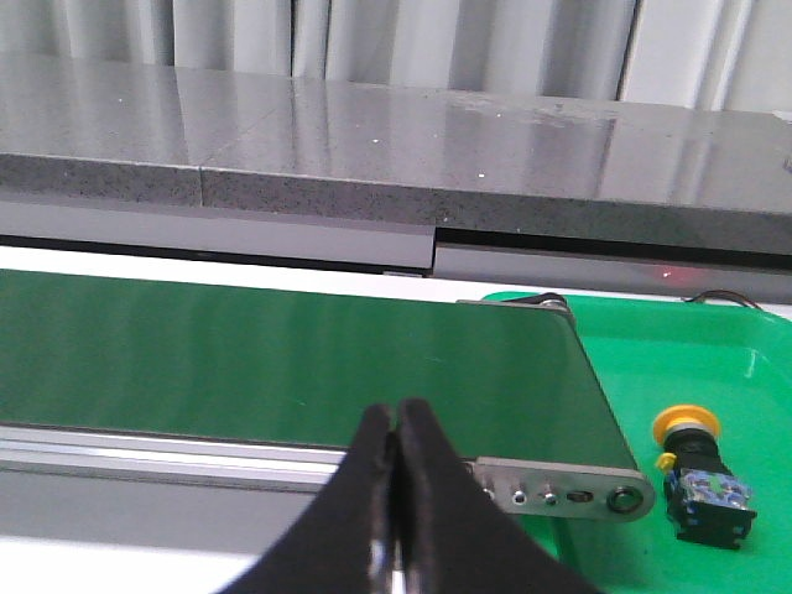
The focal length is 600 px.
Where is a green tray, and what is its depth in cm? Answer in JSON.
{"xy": [743, 373], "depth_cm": 47.8}
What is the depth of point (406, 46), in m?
1.055
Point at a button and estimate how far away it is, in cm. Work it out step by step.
Pixel: (697, 468)
Endpoints: (686, 405), (720, 548)
Apparent size = √((720 - 686)² + (548 - 405)²) = 147 px
Physical size ≈ 8.3 cm
Depth = focal length · physical size / apparent size = 600 · 8.3 / 147 = 33.9 cm
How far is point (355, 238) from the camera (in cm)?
58.4
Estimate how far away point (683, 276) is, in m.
0.580
